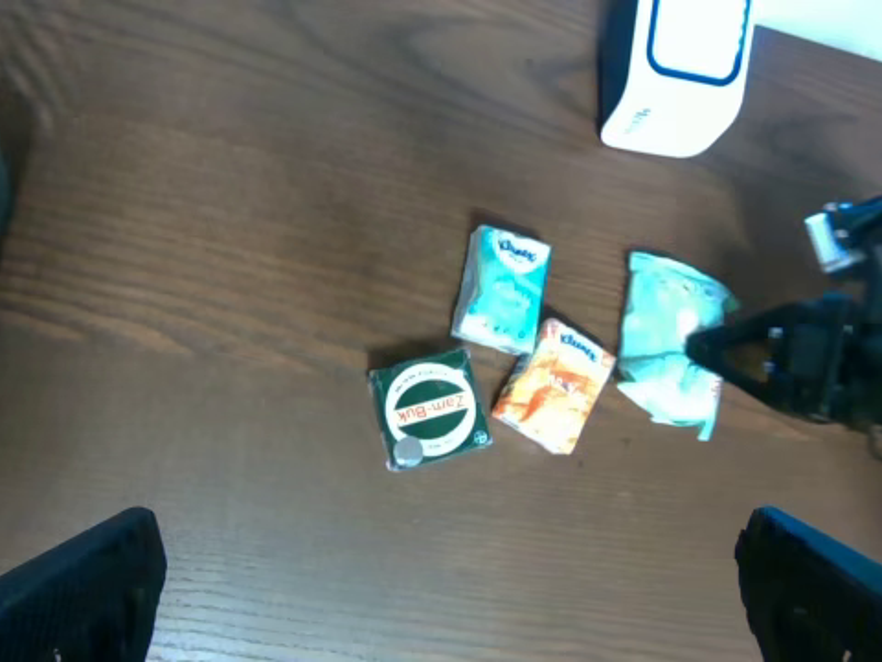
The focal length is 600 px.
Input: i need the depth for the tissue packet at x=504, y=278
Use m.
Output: Depth: 0.379 m.
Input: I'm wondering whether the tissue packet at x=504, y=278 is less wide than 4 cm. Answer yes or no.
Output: No.
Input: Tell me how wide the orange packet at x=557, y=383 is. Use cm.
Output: roughly 5.5 cm
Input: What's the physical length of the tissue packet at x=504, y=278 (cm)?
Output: It measures roughly 7.6 cm.
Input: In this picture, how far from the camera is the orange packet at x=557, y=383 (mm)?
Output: 375 mm or so.
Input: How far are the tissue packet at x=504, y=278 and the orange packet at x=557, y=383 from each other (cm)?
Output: That's roughly 7.4 cm.
